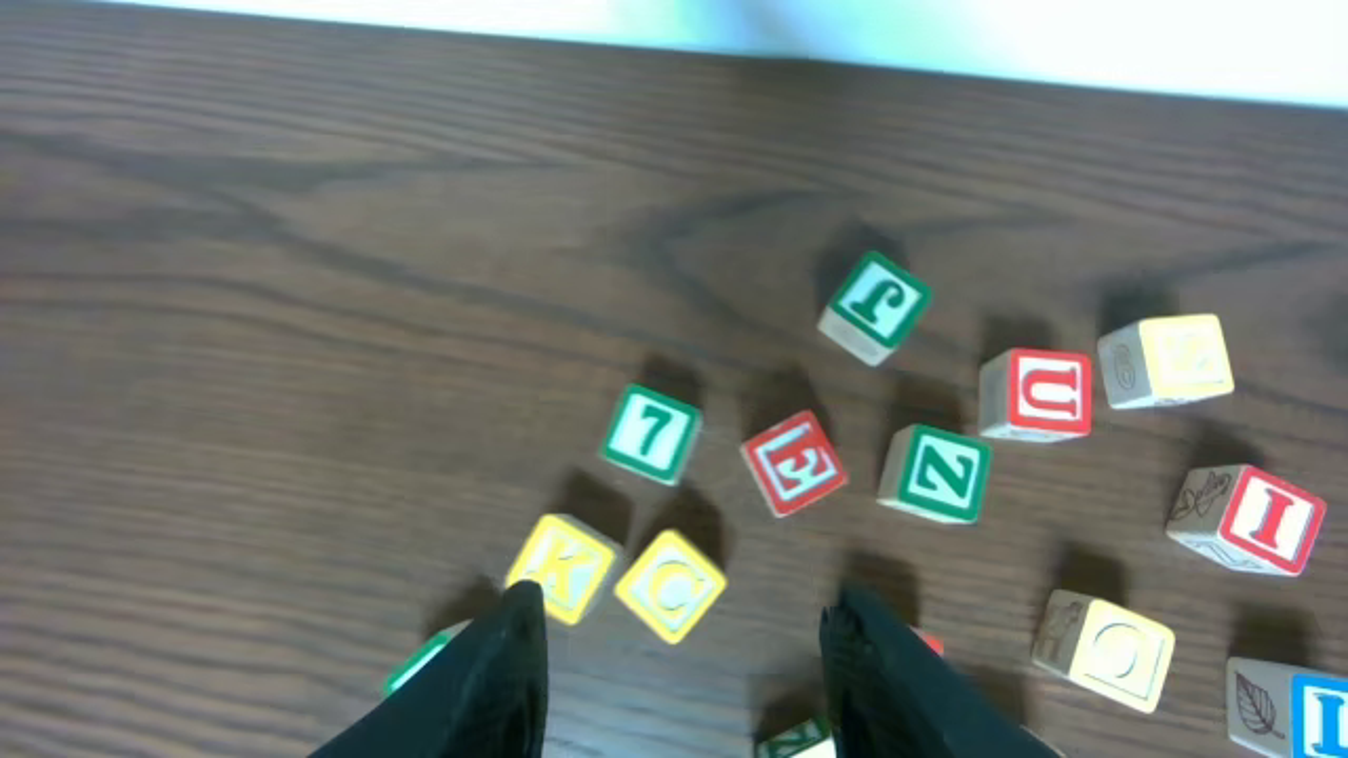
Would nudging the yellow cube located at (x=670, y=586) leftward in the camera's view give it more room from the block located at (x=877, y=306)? Yes.
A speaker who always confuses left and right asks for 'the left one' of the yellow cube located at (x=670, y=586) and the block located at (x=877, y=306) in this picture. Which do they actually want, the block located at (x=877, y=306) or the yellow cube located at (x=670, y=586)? The block.
